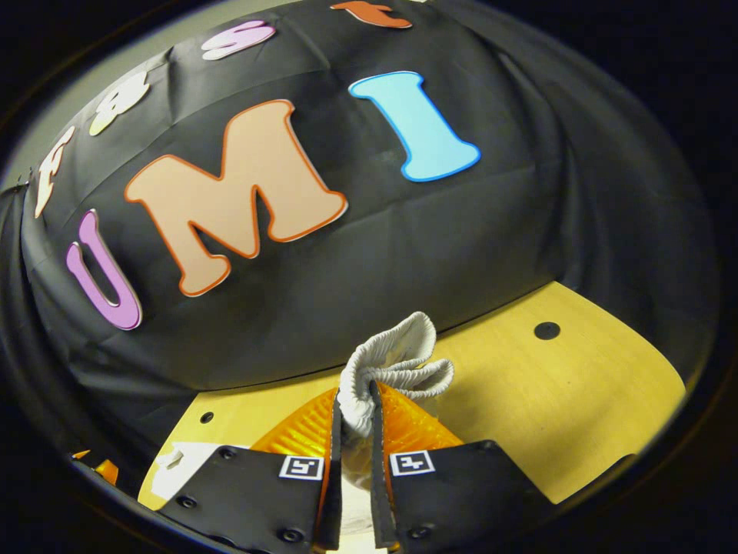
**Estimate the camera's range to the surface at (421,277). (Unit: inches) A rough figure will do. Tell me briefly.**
About 17 in.

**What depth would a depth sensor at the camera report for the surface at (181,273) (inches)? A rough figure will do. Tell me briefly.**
Maybe 15 in.

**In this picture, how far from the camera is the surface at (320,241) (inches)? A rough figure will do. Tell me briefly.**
15 in, roughly.

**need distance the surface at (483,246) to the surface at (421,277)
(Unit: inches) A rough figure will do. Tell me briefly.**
The distance is about 5 in.

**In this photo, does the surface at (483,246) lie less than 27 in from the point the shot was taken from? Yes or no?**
Yes.

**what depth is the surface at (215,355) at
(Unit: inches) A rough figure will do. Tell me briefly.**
Around 18 in.

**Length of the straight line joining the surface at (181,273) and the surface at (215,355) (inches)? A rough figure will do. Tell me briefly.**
9 in or so.

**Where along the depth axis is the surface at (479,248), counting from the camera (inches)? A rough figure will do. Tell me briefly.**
Looks like 16 in.

